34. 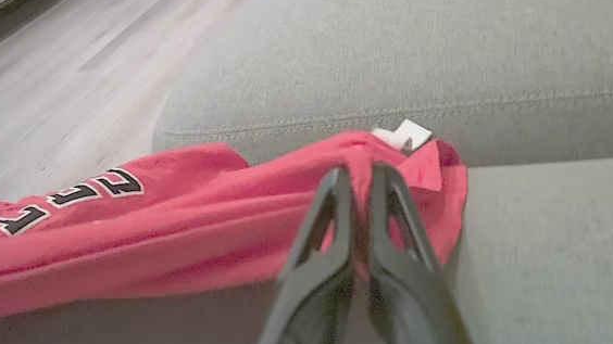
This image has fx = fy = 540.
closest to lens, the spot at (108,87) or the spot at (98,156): The spot at (98,156).
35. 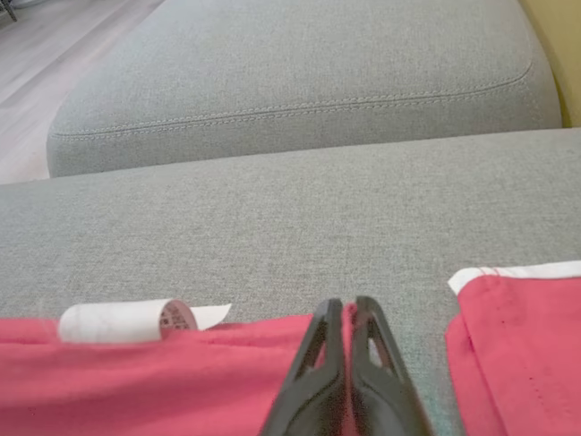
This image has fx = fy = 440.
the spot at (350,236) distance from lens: 0.21 meters.
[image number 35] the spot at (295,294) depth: 0.19 meters.
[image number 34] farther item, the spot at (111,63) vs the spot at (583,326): The spot at (111,63).
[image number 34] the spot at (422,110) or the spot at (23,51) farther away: The spot at (23,51).
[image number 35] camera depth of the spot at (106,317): 0.14 meters.
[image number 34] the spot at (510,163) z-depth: 0.41 meters.
